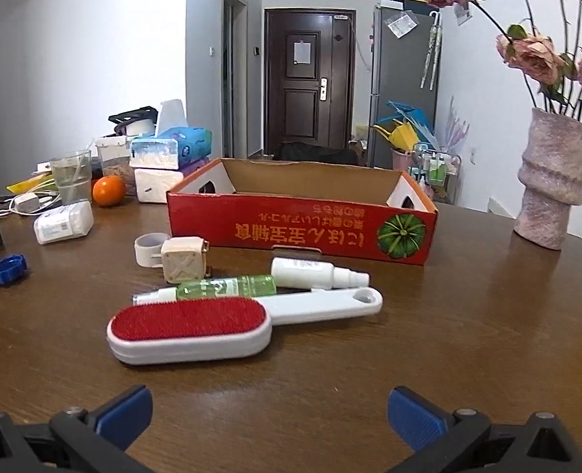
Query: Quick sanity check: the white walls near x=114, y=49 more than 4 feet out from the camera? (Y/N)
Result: Y
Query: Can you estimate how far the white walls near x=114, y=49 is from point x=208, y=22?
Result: About 2.8 feet
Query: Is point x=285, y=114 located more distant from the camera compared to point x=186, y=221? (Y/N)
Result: Y
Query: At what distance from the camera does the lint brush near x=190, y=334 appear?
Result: About 0.8 feet
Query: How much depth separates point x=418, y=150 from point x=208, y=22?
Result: About 2.0 feet
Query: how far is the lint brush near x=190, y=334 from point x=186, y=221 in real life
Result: About 0.7 feet
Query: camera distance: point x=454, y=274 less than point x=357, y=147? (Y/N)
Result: Y
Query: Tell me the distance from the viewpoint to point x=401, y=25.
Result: About 8.5 feet
